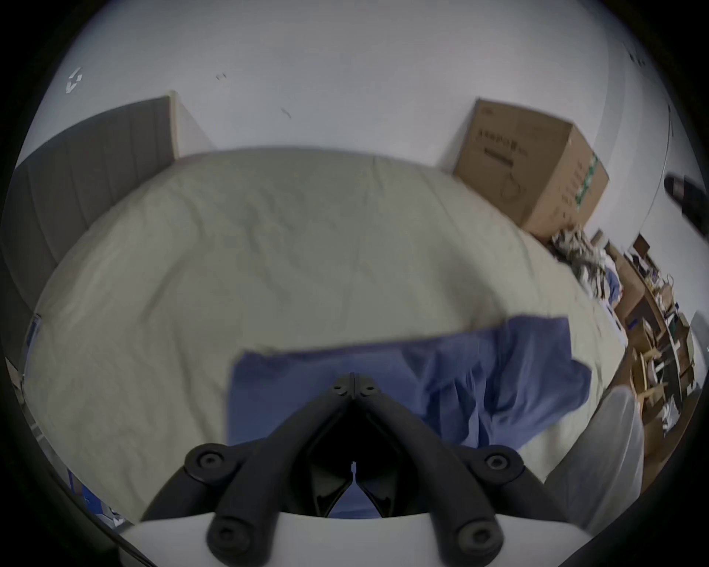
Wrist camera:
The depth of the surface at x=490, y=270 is 0.357 m.
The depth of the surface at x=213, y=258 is 0.256 m.
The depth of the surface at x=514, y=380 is 0.167 m.
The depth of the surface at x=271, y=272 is 0.258 m.
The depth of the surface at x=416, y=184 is 0.648 m.
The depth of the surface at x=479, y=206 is 0.657 m.
